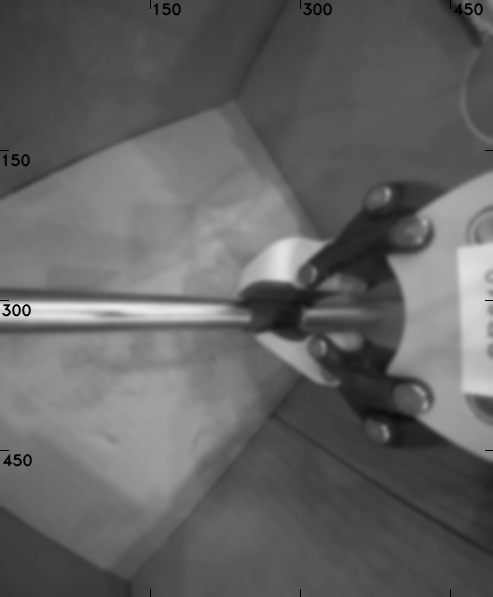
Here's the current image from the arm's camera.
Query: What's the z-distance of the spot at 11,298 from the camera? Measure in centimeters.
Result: 6.6 centimetres
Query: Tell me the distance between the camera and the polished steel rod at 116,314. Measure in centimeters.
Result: 8.0 centimetres
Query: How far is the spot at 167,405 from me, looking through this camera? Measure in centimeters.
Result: 14.7 centimetres
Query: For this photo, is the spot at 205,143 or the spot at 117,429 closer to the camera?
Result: the spot at 117,429
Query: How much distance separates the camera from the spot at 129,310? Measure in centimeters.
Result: 8.2 centimetres
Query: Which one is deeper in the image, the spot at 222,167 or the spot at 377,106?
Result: the spot at 222,167
